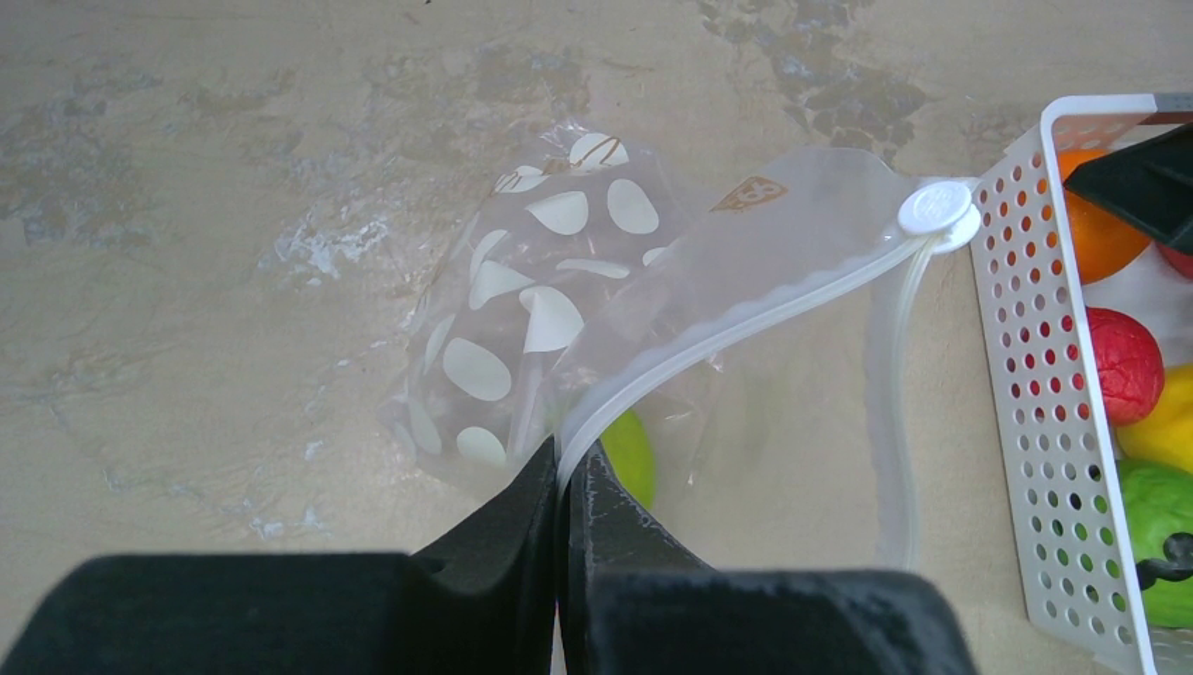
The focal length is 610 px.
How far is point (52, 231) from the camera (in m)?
0.358
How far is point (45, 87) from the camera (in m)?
0.374
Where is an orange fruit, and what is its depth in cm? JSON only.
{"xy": [1107, 242], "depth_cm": 31.5}
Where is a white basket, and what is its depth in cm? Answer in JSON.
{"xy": [1082, 596], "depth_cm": 30.1}
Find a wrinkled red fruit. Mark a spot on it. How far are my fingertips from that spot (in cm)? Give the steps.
Where the fingertips would meet: at (573, 442), depth: about 14.8 cm
Wrinkled red fruit: at (1128, 359), depth: about 30.8 cm
Ahead = object depth - fingertip depth = 30.8 - 14.8 = 16.0 cm
Right of the fingertips: about 27.7 cm
Down from the fingertips: about -1.6 cm
Straight-line distance = sqrt(ahead^2 + right^2 + down^2) = sqrt(16.0^2 + 27.7^2 + (-1.6)^2) = 32.0 cm
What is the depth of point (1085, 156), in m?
0.328
